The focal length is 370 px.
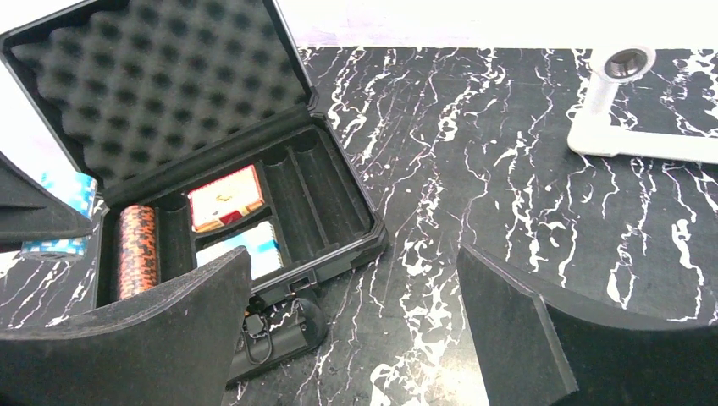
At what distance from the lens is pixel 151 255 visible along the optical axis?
435 mm

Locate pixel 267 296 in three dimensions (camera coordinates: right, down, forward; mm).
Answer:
(-92, 90, 369)

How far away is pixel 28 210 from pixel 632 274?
0.50 metres

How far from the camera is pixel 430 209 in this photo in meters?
0.42

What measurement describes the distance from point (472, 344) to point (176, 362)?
301 millimetres

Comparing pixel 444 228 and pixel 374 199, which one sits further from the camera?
pixel 374 199

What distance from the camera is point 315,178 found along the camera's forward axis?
0.47 m

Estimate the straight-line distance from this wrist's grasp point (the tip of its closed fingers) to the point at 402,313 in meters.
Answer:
0.24

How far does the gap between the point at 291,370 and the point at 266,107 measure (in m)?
0.33

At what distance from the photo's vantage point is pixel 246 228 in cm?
45.2

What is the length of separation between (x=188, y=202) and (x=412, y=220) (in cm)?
28.7

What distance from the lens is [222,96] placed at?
48.3cm

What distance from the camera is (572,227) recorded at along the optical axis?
0.38 m

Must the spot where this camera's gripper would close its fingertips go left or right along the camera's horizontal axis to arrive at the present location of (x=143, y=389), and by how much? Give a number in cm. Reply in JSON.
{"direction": "left", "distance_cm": 4.2}

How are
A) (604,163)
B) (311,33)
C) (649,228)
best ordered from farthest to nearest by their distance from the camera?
(311,33) > (604,163) > (649,228)

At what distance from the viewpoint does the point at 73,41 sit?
43.7 centimetres

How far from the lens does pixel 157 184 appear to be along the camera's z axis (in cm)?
47.3

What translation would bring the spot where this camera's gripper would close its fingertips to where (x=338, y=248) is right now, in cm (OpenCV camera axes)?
(-2.0, 2.3, 22.0)

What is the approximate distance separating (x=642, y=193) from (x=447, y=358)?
0.27 meters

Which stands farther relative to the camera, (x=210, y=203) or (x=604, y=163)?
(x=210, y=203)

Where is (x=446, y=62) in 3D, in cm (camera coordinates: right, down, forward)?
(13.5, -22.4, 56.7)

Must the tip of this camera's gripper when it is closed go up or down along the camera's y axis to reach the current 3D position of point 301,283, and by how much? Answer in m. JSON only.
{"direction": "down", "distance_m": 0.056}

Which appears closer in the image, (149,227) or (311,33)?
(149,227)

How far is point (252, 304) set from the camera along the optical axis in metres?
0.36

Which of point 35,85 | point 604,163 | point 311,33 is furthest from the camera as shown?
point 311,33

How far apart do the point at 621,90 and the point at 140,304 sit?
567 mm

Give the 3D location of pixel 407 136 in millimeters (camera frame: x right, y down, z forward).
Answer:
(65, -95, 498)
